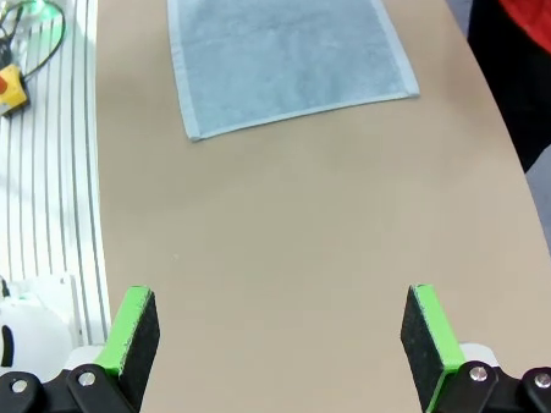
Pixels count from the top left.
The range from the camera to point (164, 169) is 59.8 centimeters.
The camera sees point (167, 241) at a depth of 56.9 centimeters.
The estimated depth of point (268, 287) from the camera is 54.7 centimeters.
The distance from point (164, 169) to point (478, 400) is 55.5 centimeters.
